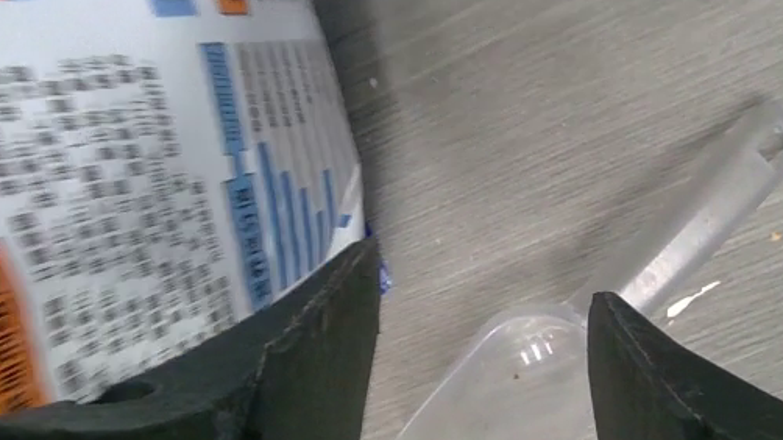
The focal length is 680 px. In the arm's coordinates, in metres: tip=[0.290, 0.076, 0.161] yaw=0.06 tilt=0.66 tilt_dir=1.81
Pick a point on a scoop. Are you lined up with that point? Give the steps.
Scoop: at (504, 414)
Where the gripper would land if it went straight down: (532, 188)
Error right in the picture ~ -0.012 m
Error up in the picture ~ -0.111 m
Picture right, in the arm's axes = (cos(yaw), sin(yaw)) = (cos(0.06), sin(0.06)) = (0.998, 0.060)
Picture up, in the arm's axes = (-sin(yaw), cos(yaw)) = (-0.060, 0.998)
Move = error right * picture right + error up * picture up = -0.012 * (0.998, 0.060) + (-0.111) * (-0.060, 0.998) = (-0.005, -0.111) m
Target = tip + move = (0.290, 0.076) + (-0.005, -0.111) = (0.285, -0.035) m
Length of the move = sqrt((-0.005)**2 + (-0.111)**2) = 0.111 m
Lined up (within 0.02 m)? 0.111 >= 0.02, so no
